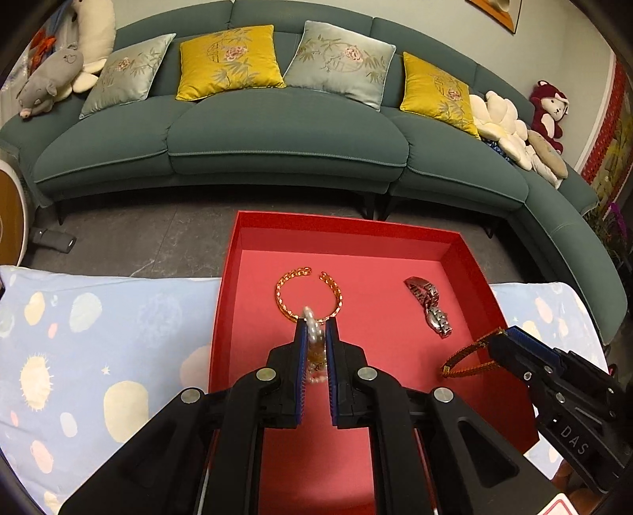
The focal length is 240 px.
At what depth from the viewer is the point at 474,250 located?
3.155 ft

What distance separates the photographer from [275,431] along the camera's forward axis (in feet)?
0.457

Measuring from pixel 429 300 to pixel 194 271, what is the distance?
2.131 feet

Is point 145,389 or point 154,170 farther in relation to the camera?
point 154,170

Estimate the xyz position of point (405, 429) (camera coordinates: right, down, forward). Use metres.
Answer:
(0.023, 0.043, 0.052)

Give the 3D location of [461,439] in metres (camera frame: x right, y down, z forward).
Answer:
(0.038, 0.046, 0.045)

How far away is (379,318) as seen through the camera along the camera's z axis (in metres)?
0.216

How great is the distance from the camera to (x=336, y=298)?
21.9cm

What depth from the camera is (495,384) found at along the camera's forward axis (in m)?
0.168

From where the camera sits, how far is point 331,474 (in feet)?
0.407

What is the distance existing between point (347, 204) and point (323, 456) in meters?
0.940

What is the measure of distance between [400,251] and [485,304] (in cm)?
10.9

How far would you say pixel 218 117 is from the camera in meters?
0.545

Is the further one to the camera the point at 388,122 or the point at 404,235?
the point at 388,122

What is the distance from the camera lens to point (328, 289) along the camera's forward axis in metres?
0.225

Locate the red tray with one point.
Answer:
(237, 277)

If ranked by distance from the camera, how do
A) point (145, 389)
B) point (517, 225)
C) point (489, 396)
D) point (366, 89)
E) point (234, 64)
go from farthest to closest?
point (517, 225), point (366, 89), point (234, 64), point (489, 396), point (145, 389)

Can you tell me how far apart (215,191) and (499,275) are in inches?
50.92

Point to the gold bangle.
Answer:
(309, 295)
